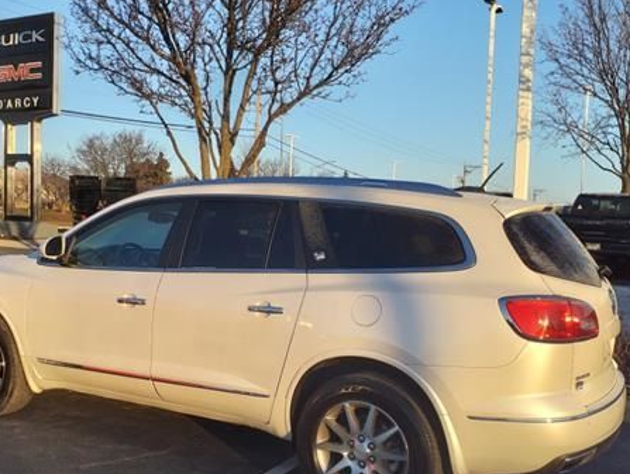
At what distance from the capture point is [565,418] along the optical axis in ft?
11.6

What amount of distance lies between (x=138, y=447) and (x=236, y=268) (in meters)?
1.47

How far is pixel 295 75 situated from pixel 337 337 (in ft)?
39.9

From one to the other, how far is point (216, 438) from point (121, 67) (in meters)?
11.6

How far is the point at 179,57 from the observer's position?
14.4 meters

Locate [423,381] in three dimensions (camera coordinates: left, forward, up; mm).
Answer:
(-531, 3607, -710)

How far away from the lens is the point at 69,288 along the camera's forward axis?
478cm

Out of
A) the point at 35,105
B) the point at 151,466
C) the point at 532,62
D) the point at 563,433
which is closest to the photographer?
the point at 563,433

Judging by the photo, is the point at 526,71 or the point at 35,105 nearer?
the point at 526,71

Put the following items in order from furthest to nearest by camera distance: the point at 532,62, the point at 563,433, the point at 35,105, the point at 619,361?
1. the point at 35,105
2. the point at 532,62
3. the point at 619,361
4. the point at 563,433

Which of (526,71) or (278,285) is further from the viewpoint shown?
(526,71)

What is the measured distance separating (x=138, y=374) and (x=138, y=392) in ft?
0.50

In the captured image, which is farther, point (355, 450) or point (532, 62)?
point (532, 62)

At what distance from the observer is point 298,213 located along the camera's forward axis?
421cm

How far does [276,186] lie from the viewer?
14.4ft

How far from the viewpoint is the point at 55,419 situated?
522 centimetres

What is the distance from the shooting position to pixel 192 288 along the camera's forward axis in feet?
14.1

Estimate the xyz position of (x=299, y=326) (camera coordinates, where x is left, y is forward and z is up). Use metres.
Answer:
(0.08, 3.90, -0.48)

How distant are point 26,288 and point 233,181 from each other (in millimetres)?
1696

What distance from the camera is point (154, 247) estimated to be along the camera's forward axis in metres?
4.69

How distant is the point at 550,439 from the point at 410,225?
1257mm

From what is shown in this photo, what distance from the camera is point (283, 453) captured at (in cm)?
474

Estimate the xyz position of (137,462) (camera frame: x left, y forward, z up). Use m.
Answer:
(1.11, 4.47, -1.41)
